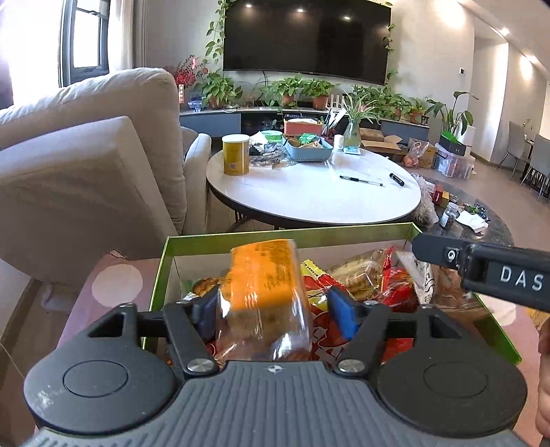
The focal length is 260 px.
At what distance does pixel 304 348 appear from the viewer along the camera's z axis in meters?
0.120

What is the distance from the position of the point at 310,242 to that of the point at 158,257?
31.6 centimetres

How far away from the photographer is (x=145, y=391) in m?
0.046

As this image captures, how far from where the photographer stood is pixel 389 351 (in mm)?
146

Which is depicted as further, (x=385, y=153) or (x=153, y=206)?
(x=385, y=153)

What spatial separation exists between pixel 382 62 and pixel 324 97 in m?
0.782

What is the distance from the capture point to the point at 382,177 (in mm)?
839

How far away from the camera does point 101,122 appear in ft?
0.838

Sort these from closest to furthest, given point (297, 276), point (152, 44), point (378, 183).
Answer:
point (297, 276)
point (378, 183)
point (152, 44)

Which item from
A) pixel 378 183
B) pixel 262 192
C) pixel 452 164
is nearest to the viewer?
pixel 262 192

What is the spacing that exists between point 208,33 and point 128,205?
7.043 ft

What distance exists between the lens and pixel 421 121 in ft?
7.369

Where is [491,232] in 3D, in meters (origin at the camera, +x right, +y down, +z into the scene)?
(0.829, 0.011, 0.728)

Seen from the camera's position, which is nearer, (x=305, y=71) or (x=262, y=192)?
(x=262, y=192)

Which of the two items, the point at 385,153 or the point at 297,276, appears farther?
the point at 385,153

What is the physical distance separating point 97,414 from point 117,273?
28.8 centimetres

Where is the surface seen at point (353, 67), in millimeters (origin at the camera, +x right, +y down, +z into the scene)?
(744, -1534, 2013)

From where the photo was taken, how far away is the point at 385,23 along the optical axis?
1.739 meters

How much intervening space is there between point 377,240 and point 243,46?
7.301 ft

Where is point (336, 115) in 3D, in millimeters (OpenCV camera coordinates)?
(285, -535, 1099)

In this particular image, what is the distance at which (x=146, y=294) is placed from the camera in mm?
254

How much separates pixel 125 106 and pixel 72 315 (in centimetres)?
29.3

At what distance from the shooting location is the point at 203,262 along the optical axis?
0.819 feet
